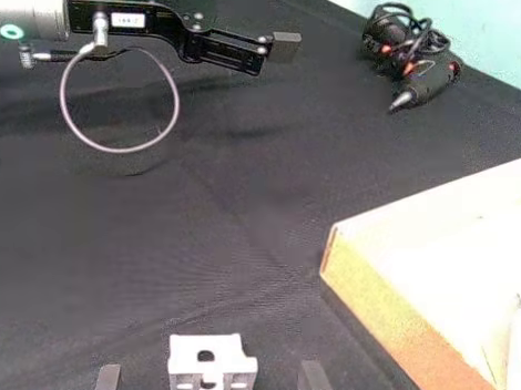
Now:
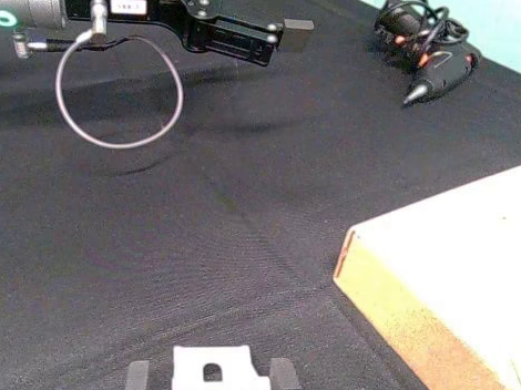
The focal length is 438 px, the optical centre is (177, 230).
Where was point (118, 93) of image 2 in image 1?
[116, 100]
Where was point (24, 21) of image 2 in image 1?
[30, 34]
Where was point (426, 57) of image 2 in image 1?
[410, 65]
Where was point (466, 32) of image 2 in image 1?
[447, 42]
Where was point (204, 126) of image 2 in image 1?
[199, 132]
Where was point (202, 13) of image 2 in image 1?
[196, 27]
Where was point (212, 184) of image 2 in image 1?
[206, 186]
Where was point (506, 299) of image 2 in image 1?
[479, 291]
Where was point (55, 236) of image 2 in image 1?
[58, 235]
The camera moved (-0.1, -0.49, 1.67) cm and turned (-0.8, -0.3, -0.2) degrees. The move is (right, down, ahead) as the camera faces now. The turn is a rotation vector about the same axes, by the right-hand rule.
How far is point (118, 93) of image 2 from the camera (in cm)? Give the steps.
In image 1: (116, 100)
Lens distortion: small
Without the rotation = (116, 100) rotated by (0.8, 0.3, 0.2) degrees = (119, 93)
Parallax in x = 119 - 118 = 1 px, too small to triangulate
Depth by eye ≈ 39.3 cm
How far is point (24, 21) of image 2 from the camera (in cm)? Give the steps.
In image 1: (30, 34)
Lens distortion: small
Without the rotation = (30, 34) rotated by (0.8, 0.3, 0.2) degrees = (32, 26)
Parallax in x = 32 - 24 = 8 px, too small to triangulate
Depth by eye ≈ 25.8 cm
